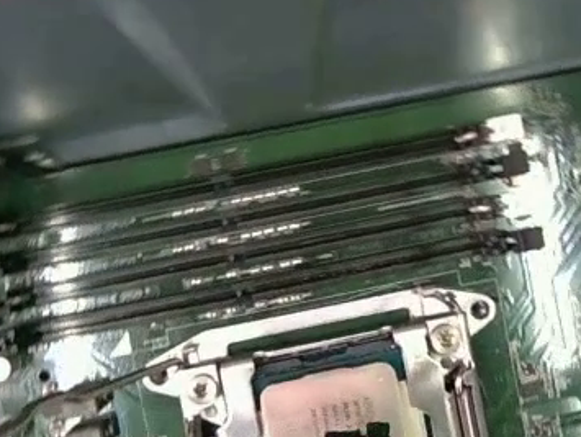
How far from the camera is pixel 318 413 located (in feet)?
0.589

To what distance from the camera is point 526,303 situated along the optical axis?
0.615ft

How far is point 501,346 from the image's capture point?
18.8cm

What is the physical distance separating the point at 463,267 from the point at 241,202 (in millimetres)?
67

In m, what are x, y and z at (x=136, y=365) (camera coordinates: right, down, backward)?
(-0.044, 0.042, -0.188)

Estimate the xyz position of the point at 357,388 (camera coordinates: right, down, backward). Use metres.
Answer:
(0.019, 0.047, -0.179)

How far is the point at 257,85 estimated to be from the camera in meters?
0.136

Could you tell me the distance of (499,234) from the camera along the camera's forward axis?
181 millimetres

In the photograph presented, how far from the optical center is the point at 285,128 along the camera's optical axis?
18.6cm

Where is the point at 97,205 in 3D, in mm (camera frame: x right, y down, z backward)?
(-54, -4, -185)

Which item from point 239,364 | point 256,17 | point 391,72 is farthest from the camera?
point 239,364

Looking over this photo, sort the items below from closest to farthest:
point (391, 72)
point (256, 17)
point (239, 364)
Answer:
point (256, 17)
point (391, 72)
point (239, 364)

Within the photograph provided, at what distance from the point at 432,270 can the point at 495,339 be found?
28 millimetres

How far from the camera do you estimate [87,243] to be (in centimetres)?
18.6

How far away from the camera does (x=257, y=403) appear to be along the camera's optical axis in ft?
0.599

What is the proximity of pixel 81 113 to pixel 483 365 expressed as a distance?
12.9cm

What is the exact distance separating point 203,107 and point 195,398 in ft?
0.273

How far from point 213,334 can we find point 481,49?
10.5 cm

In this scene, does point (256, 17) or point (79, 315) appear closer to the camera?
point (256, 17)

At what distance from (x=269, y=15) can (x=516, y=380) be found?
14.2 cm

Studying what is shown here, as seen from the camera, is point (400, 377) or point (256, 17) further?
point (400, 377)

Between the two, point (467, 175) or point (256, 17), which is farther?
point (467, 175)

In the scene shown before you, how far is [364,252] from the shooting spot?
0.608ft
